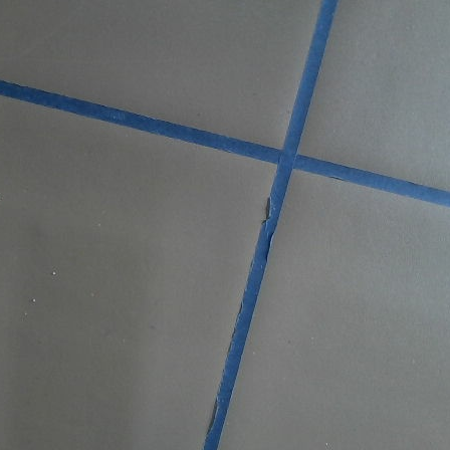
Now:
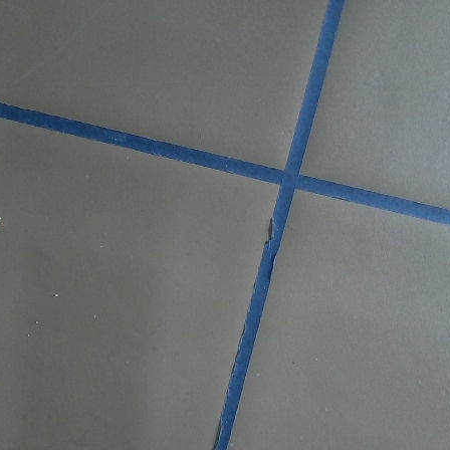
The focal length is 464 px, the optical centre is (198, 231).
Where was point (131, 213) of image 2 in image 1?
[129, 191]
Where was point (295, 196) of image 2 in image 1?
[293, 175]
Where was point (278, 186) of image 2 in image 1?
[276, 165]
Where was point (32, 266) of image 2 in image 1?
[30, 244]
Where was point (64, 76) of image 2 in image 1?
[64, 54]
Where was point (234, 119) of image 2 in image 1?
[232, 98]
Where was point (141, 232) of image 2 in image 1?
[139, 210]
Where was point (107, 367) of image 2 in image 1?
[105, 345]
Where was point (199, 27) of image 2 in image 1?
[198, 6]
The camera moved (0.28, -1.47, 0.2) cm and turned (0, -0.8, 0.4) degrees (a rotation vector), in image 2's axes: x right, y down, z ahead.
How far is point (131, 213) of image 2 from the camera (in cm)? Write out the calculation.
Same point in image 1: (129, 191)
Lens distortion: small
With the camera's turn undone = (129, 191) rotated by (0, 0.8, -0.4) degrees = (135, 192)
Shift in y = 192 − 213 = -21 px
Pixels from centre = 192 − 231 = -39 px
Depth = (focal length × move down − pixels from centre × move ahead) / shift = (464 × (-1.47) − (-39) × 0.2) / (-21) = (-682.08 − (-7.8)) / (-21) = -674.28 / (-21) = 32.1 cm
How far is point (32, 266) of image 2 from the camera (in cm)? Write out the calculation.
Same point in image 1: (30, 244)
Lens distortion: small
With the camera's turn undone = (30, 244) rotated by (0, 0.8, -0.4) degrees = (37, 245)
Shift in y = 245 − 266 = -21 px
Pixels from centre = 245 − 231 = 14 px
Depth = (focal length × move down − pixels from centre × move ahead) / shift = (464 × (-1.47) − 14 × 0.2) / (-21) = (-682.08 − 2.8) / (-21) = -684.88 / (-21) = 32.6 cm
